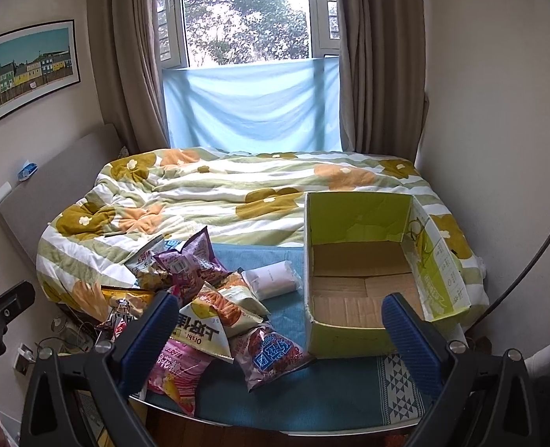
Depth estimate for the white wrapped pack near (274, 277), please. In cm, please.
Roughly 44.8 centimetres from the viewpoint.
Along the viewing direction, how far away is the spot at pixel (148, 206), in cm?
It's about 113.0 centimetres away.
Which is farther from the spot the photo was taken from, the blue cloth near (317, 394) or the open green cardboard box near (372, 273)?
The open green cardboard box is farther.
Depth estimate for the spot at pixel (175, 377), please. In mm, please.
270 millimetres, roughly.
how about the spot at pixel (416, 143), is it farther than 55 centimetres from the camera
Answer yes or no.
yes
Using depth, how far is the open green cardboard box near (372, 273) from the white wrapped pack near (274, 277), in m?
About 0.204 metres apart.
